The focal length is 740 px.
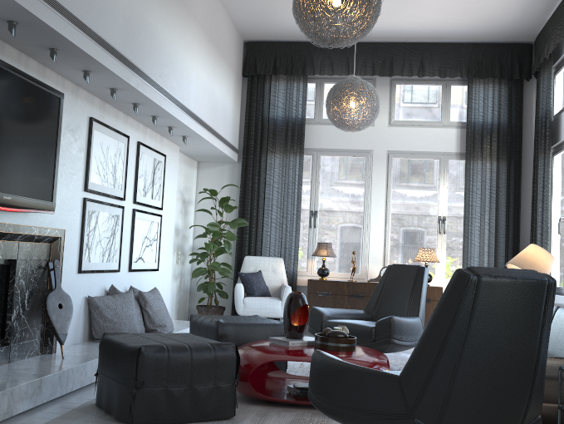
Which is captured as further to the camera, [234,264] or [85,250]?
[234,264]

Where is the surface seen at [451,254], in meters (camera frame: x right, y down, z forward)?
(1.86, 0.47, 8.17)

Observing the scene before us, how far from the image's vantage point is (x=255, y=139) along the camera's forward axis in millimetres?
8406

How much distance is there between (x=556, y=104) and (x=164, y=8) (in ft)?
14.2

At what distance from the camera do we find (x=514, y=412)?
2606 mm

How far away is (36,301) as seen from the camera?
14.3 feet

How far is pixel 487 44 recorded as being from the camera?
26.5 ft

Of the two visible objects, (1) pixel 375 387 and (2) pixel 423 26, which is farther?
(2) pixel 423 26

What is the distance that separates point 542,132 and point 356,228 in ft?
7.24

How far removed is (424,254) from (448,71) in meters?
2.06

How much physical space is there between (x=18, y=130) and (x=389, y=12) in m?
4.53

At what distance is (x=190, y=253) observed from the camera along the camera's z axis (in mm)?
8104

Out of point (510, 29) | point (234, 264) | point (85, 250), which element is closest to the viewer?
point (85, 250)

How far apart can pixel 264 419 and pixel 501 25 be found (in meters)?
5.37

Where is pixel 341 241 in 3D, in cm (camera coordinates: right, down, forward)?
(67, 33, 833)

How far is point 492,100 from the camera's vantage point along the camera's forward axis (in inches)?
318

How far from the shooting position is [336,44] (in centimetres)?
413

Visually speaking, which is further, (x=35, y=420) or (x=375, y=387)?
(x=35, y=420)

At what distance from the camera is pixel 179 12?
19.1 ft

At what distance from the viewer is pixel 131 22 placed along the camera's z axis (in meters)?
4.73

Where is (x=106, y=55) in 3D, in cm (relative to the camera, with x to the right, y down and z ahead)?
(-104, -93, 433)

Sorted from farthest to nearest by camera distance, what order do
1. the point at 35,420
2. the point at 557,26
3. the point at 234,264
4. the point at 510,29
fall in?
the point at 234,264
the point at 510,29
the point at 557,26
the point at 35,420

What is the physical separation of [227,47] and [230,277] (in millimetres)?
2588
